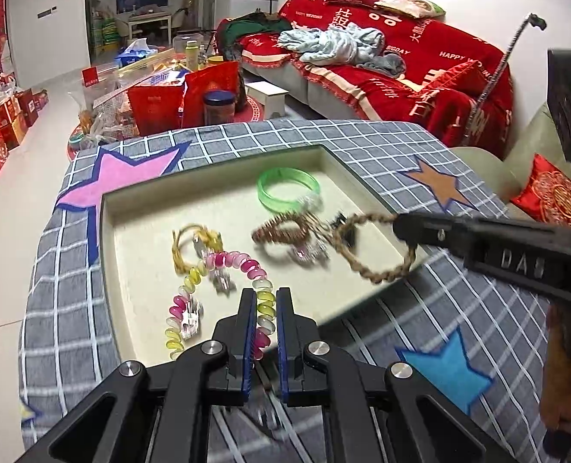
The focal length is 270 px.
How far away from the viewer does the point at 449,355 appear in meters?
0.202

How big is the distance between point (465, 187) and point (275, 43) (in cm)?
195.0

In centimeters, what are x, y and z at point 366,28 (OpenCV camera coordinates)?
(60.2, -141.8, 140.9)

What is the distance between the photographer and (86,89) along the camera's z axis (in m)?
0.549

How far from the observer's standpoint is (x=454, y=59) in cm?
109.5

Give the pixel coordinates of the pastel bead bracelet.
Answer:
(221,273)

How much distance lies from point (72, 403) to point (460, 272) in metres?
0.420

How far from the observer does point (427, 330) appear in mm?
220

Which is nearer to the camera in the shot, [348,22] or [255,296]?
[255,296]

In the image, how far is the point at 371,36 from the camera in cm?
137.8

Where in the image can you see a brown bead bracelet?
(286, 232)

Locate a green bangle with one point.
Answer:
[288,190]

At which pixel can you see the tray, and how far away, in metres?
(109,235), 0.227 metres

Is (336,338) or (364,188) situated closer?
(336,338)

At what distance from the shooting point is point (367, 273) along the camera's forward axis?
156mm

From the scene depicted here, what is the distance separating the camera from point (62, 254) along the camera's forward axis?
21.3 centimetres

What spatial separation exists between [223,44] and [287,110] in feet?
3.946

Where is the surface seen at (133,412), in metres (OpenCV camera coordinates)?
(-0.038, 0.046, 0.048)

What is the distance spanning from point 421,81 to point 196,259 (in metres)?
1.683

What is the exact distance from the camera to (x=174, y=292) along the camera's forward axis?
0.696ft

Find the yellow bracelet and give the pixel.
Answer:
[191, 243]
